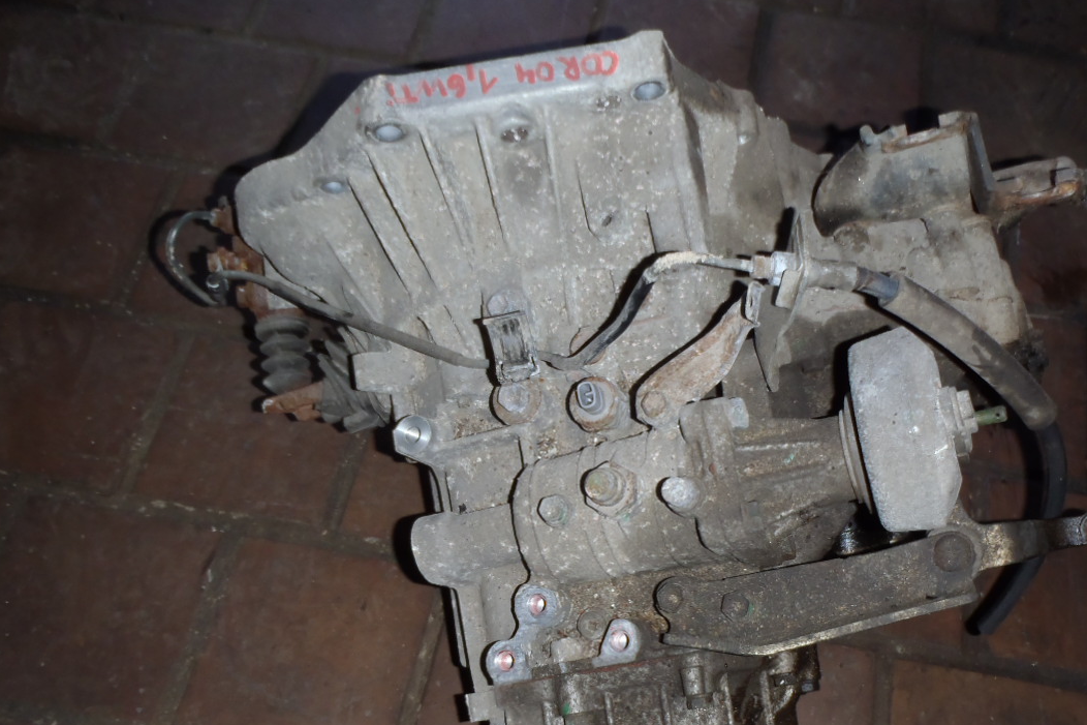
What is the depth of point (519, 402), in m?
0.57
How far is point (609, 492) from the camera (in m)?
0.53
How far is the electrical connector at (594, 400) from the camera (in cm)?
56.0
